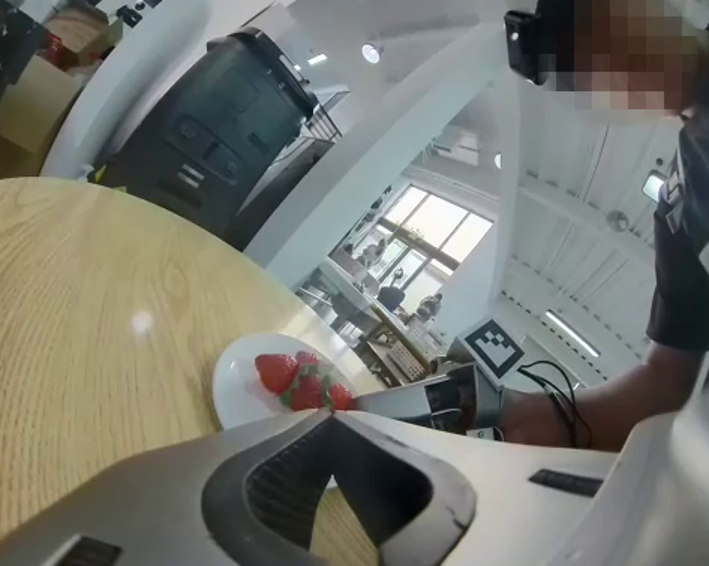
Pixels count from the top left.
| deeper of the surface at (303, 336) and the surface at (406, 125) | The surface at (406, 125). |
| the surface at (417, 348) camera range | 70.4 cm. |
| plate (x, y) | (243, 381) |
